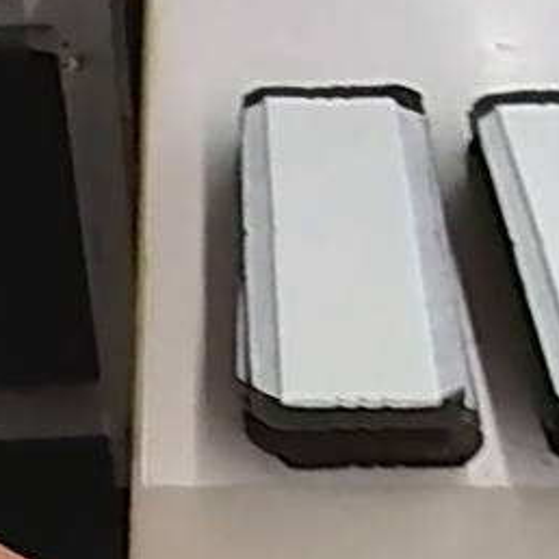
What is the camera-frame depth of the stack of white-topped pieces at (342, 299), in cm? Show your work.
Opposite edges: (347, 86), (359, 464)
Real size across the line of sight: about 14.1 cm
Size in the image = sqrt((359 - 347)^2 + (464 - 86)^2) = 378 px
Focal length: about 1270 px
Distance = focal length * real size / size in the image = 1270 * 14.1 / 378 = 47.4 cm
